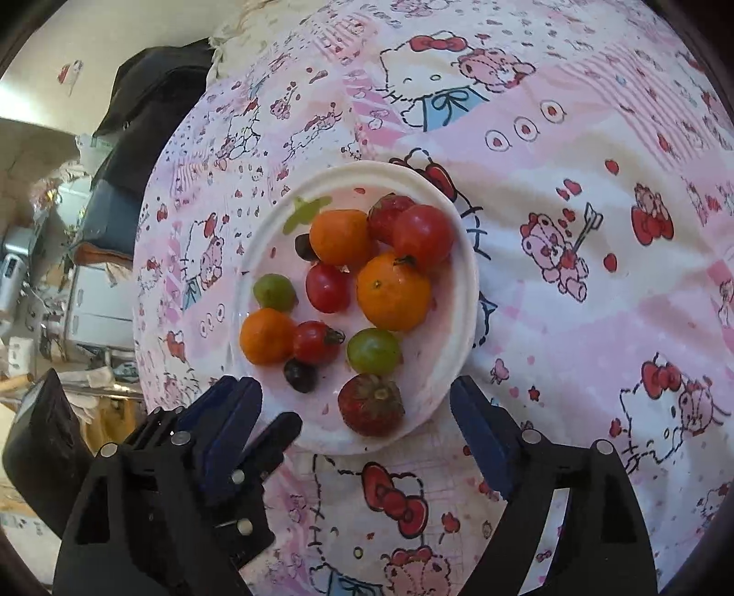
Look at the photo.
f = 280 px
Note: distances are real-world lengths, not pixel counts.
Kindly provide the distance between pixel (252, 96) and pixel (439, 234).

The distance from pixel (252, 96) to pixel (439, 234) is 42.5 centimeters.

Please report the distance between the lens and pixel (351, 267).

The range from the camera to pixel (351, 267) is 18.0 centimeters.

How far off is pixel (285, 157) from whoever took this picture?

Relative to the camera, pixel (285, 157) sits at a depth of 24.7 centimeters.

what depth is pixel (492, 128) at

The camera sees pixel (492, 128) at a depth of 13.0 centimeters.

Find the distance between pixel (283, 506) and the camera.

The distance between the lens and pixel (283, 506) is 18.6 centimeters.

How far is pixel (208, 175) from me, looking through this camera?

Relative to the camera, pixel (208, 175) sits at a depth of 34.1 centimeters.

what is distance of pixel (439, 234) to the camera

From the lens, pixel (439, 234) is about 12.8 centimeters away.

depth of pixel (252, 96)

The scene depth at pixel (252, 96) is 34.2 centimeters.

